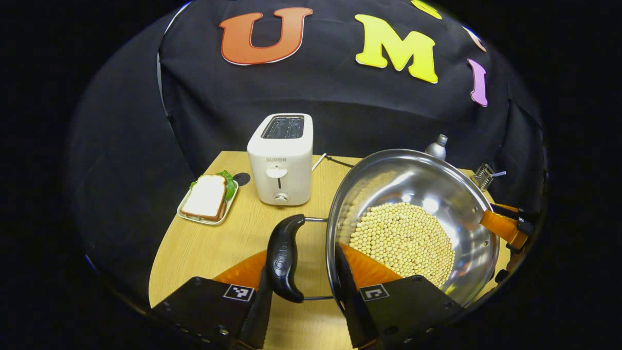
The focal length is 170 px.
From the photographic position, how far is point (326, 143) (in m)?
0.591

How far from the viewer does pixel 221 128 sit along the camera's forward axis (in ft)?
1.681

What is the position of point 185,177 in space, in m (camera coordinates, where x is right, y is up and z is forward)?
(-0.528, -0.010, 0.548)

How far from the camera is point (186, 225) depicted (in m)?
0.282

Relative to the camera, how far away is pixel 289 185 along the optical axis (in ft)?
1.012

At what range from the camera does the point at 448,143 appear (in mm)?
549

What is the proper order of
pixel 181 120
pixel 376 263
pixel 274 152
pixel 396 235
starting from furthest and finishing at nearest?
pixel 181 120
pixel 274 152
pixel 396 235
pixel 376 263

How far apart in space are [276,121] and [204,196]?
0.259 metres

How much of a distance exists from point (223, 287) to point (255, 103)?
553 millimetres

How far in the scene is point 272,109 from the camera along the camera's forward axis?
0.498 meters

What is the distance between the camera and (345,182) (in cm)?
16.0

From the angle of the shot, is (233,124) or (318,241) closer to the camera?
(318,241)

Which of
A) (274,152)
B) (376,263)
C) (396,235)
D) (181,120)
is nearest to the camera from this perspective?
(376,263)

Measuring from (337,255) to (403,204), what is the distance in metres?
0.161

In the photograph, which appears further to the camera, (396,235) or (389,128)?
(389,128)

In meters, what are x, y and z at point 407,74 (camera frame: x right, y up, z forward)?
(0.342, 0.406, 0.402)

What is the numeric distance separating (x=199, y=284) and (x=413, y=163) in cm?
27.6

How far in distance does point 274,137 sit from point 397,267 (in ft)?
1.014

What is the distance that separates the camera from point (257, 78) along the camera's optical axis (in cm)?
42.1

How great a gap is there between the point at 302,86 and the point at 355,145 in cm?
31.1

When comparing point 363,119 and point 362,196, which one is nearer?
point 362,196

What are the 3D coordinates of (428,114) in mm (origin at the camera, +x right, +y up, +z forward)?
(465, 279, 488)

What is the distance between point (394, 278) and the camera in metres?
0.074
